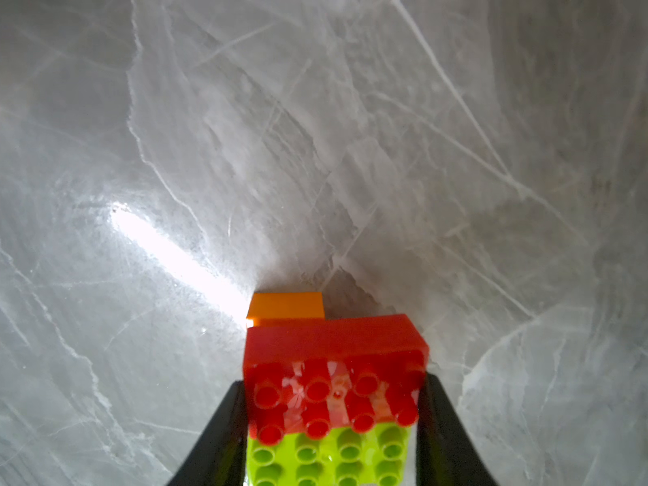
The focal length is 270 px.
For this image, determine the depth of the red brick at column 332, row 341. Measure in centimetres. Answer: 9.6 centimetres
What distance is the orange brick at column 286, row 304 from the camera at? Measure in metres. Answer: 0.118 metres
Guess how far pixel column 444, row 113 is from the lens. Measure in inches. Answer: 4.3 inches
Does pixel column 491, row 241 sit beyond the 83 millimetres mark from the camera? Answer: Yes
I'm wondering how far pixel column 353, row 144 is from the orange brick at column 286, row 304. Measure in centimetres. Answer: 6.8 centimetres
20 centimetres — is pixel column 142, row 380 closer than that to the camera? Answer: Yes
